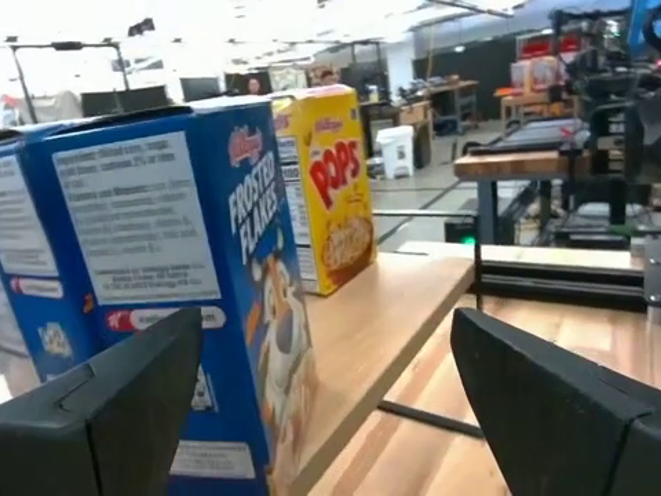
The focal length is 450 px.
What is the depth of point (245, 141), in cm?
13.3
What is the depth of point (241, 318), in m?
0.119
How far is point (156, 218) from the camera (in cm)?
12.0
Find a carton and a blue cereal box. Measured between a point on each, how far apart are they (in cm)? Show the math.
Carton: pixel (314, 112), depth ≈ 26.3 cm
Blue cereal box: pixel (165, 178), depth ≈ 11.5 cm
Gap in the image plane ≈ 7.8 cm
Depth gap = 26.3 − 11.5 = 14.8 cm
Distance = √(gap in the image plane² + depth gap²) = √(7.8² + 14.8²) = 16.7 cm
